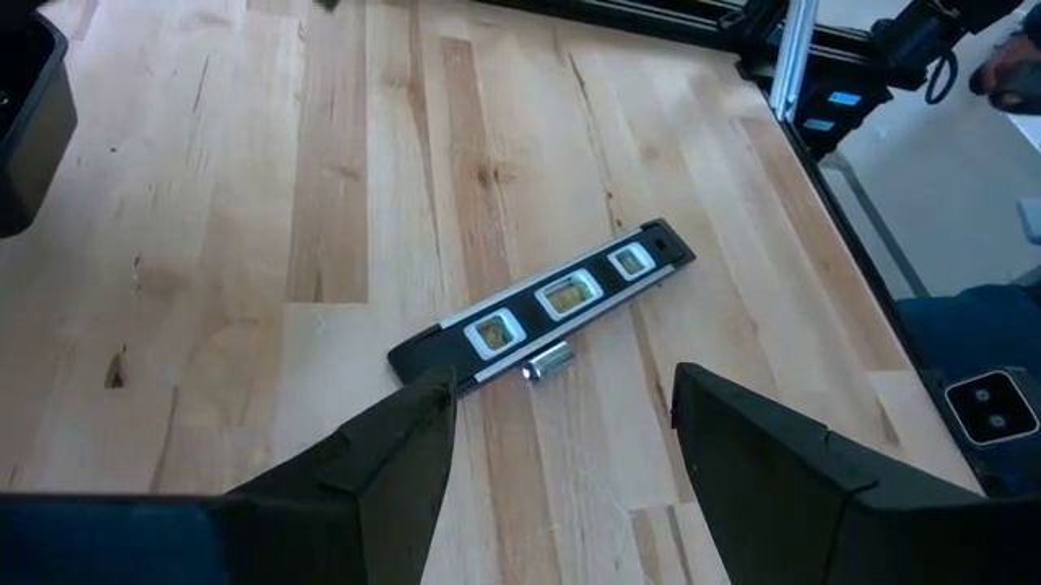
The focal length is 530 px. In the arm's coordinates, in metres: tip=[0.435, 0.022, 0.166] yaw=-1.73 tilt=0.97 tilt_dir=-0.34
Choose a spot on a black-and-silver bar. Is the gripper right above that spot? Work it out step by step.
Black-and-silver bar: pixel (553, 301)
Spot straight below the gripper: (455, 537)
Offset right in the picture ≈ 0.048 m
Offset up in the picture ≈ 0.132 m
Picture right, in the arm's axes = (cos(yaw), sin(yaw)) = (cos(-1.73), sin(-1.73)) = (-0.159, -0.987)
Picture up, in the arm's axes = (-sin(yaw), cos(yaw)) = (0.987, -0.159)
Move = offset right × picture right + offset up × picture up = 0.048 × (-0.159, -0.987) + 0.132 × (0.987, -0.159) = (0.123, -0.068) m
Goal = tip + move = (0.435, 0.022) + (0.123, -0.068) = (0.558, -0.046) m
Length of the move = √(0.123² + (-0.068)²) = 0.141 m
Lined up (within 0.02 m)? 0.141 ≥ 0.02, so no
